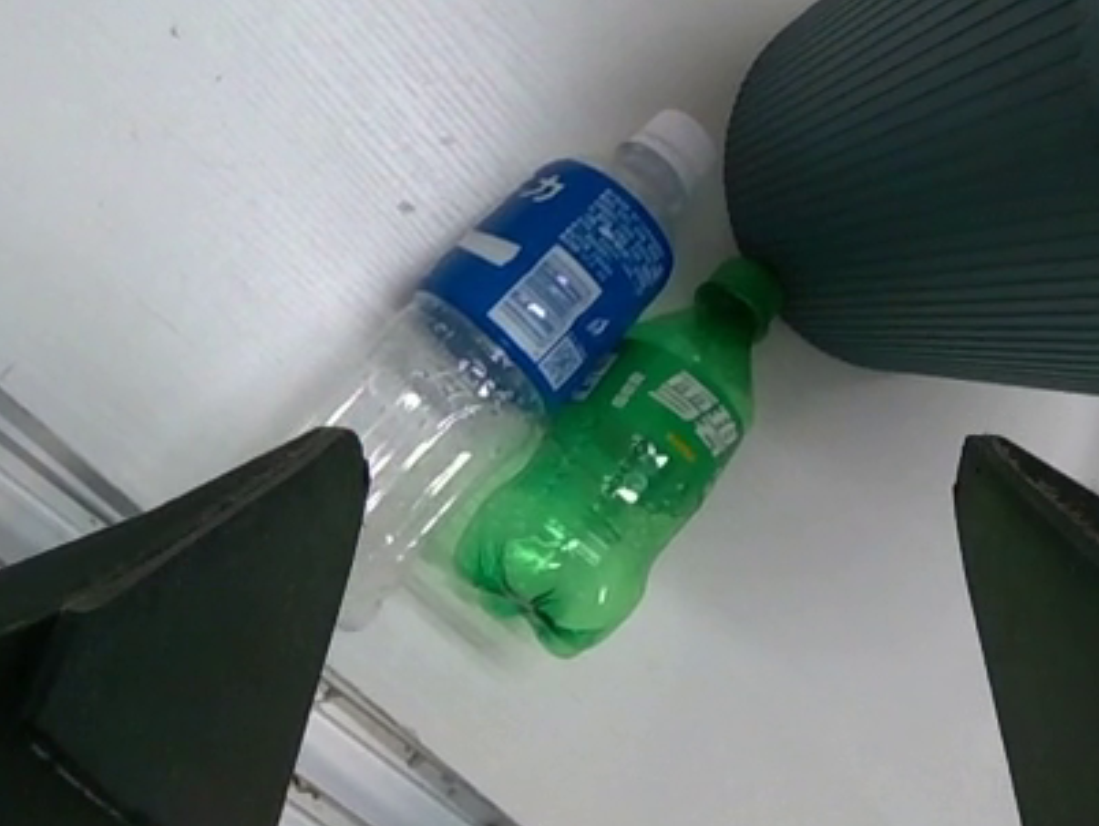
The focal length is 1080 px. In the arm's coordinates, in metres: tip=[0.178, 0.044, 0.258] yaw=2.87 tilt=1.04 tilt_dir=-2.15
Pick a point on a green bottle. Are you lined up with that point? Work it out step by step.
Green bottle: pixel (564, 542)
Where the gripper would land if lowered vertically: (381, 434)
Error right in the picture ≈ 0.055 m
Error up in the picture ≈ -0.034 m
Picture right, in the arm's axes = (cos(yaw), sin(yaw)) = (cos(2.87), sin(2.87)) = (-0.963, 0.268)
Picture up, in the arm's axes = (-sin(yaw), cos(yaw)) = (-0.268, -0.963)
Move = error right × picture right + error up × picture up = 0.055 × (-0.963, 0.268) + (-0.034) × (-0.268, -0.963) = (-0.044, 0.047) m
New position = tip + move = (0.178, 0.044) + (-0.044, 0.047) = (0.134, 0.091) m
Length of the move = √((-0.044)² + 0.047²) = 0.064 m
Lined up (within 0.02 m)? 0.064 ≥ 0.02, so no
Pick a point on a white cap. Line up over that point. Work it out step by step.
White cap: pixel (673, 135)
Where the gripper would land if lowered vertically: (381, 434)
Error right in the picture ≈ 0.101 m
Error up in the picture ≈ 0.107 m
Picture right, in the arm's axes = (cos(yaw), sin(yaw)) = (cos(2.87), sin(2.87)) = (-0.963, 0.268)
Picture up, in the arm's axes = (-sin(yaw), cos(yaw)) = (-0.268, -0.963)
Move = error right × picture right + error up × picture up = 0.101 × (-0.963, 0.268) + 0.107 × (-0.268, -0.963) = (-0.126, -0.076) m
New position = tip + move = (0.178, 0.044) + (-0.126, -0.076) = (0.052, -0.032) m
Length of the move = √((-0.126)² + (-0.076)²) = 0.147 m
Lined up already (within 0.02 m)? 0.147 ≥ 0.02, so no
